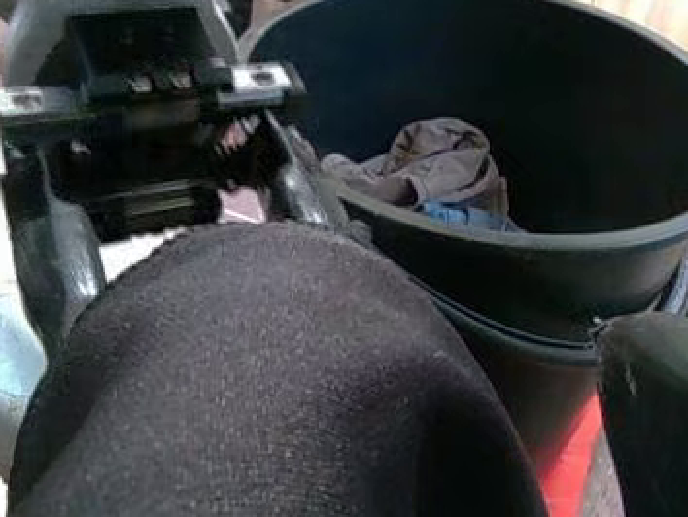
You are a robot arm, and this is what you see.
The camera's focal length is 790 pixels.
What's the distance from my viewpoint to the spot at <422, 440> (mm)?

90mm

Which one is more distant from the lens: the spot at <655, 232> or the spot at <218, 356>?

The spot at <655, 232>

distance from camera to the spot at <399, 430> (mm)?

86mm

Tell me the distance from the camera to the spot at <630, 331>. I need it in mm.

97mm

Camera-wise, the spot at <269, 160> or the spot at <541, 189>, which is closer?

The spot at <269, 160>

